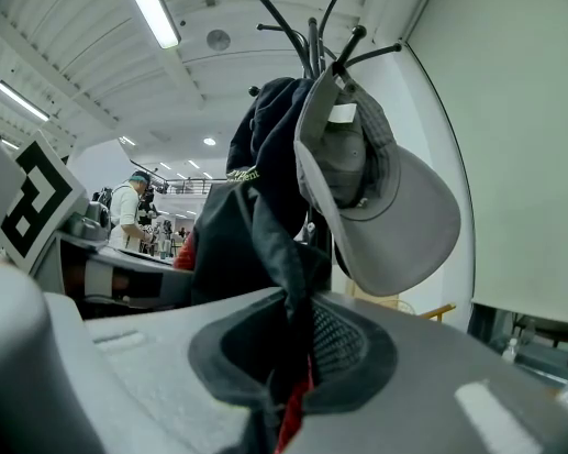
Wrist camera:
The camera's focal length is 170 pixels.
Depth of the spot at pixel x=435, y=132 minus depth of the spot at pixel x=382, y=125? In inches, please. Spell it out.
Sixteen inches
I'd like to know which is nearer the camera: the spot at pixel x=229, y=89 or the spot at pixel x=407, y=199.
The spot at pixel x=407, y=199
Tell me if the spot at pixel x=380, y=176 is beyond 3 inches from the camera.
Yep
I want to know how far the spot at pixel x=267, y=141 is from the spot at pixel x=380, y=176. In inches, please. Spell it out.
Six inches
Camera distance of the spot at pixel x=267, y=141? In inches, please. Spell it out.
Seven inches
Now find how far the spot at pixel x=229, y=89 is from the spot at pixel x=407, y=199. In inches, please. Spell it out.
Ninety-six inches
